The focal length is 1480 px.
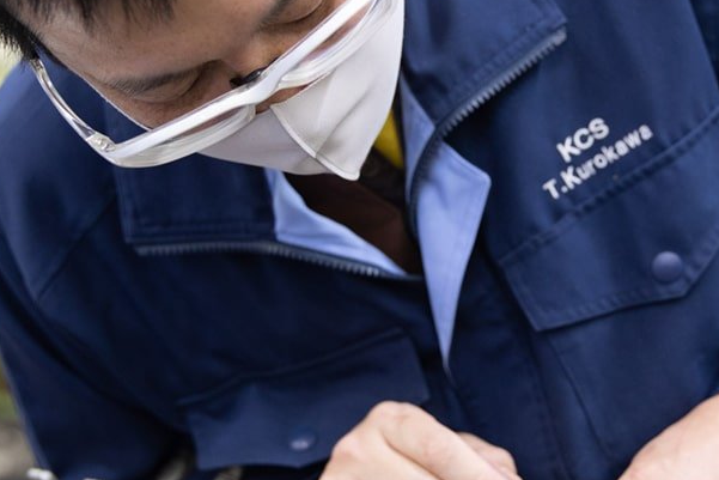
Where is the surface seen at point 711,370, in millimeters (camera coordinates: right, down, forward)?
(230, 85, 956)

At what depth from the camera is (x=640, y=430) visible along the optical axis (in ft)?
3.07

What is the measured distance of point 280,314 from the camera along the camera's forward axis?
968mm

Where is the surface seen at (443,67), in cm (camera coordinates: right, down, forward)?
(5, -11, 90)

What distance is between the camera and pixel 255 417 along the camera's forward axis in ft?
3.23

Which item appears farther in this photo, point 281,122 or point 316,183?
point 316,183

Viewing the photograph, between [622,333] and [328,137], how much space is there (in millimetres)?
235

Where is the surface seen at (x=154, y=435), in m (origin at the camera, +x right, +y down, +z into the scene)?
(-0.15, 0.14, 1.08)

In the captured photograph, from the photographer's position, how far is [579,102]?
935mm

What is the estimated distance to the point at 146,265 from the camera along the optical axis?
3.22 feet

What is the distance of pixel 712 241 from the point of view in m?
0.94

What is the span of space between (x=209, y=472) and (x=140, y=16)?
0.42 metres

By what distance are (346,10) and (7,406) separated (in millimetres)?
4530

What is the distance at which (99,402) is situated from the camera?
1061 mm

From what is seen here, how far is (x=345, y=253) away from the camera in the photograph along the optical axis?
92 cm

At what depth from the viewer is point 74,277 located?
982mm

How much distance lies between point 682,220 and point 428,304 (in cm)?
17

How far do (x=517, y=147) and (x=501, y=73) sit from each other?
0.16 feet

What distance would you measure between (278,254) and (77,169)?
145 millimetres

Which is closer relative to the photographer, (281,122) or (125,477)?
(281,122)
